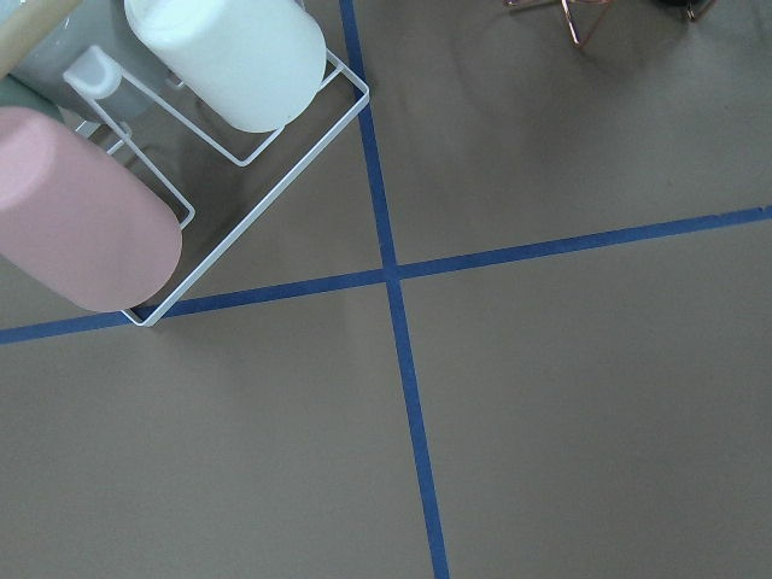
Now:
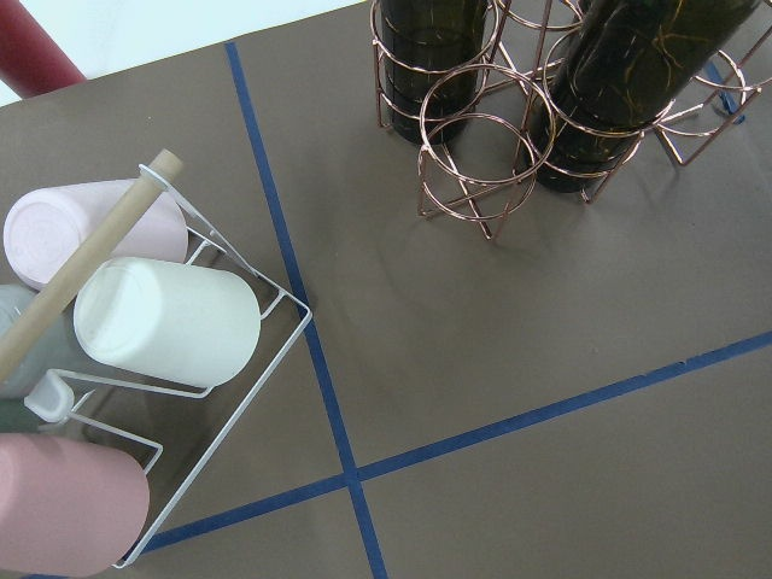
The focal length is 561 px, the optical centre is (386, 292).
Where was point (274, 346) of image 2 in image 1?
[323, 126]
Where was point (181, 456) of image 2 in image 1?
[213, 226]
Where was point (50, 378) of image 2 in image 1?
[94, 52]
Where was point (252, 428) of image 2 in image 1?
[291, 209]
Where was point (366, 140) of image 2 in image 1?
out of view
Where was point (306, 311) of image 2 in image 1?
[363, 94]
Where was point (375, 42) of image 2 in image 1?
out of view
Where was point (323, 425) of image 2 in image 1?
[368, 216]
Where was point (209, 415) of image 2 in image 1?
[246, 190]
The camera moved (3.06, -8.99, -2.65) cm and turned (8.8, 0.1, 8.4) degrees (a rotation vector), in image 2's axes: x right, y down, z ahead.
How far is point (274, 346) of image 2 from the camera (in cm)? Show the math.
Match in image 1: (323, 126)
Lens distortion: small
With the camera's turn undone = (323, 126) rotated by (-8.8, -0.1, -8.4) degrees = (307, 227)
Disparity in y = 227 - 346 = -119 px
Pixels from centre = 227 - 292 = -65 px
Depth = (focal length * move down - pixels from centre * move ahead) / disparity = (561 * (-8.99) - (-65) * (-2.65)) / (-119) = (-5043.39 - 172.25) / (-119) = -5215.64 / (-119) = 43.8 cm
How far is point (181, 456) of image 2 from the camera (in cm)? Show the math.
Match in image 1: (213, 226)
Lens distortion: small
With the camera's turn undone = (213, 226) rotated by (-8.8, -0.1, -8.4) degrees = (211, 338)
Disparity in y = 338 - 456 = -118 px
Pixels from centre = 338 - 292 = 46 px
Depth = (focal length * move down - pixels from centre * move ahead) / disparity = (561 * (-8.99) - 46 * (-2.65)) / (-118) = (-5043.39 - (-121.9)) / (-118) = -4921.49 / (-118) = 41.7 cm
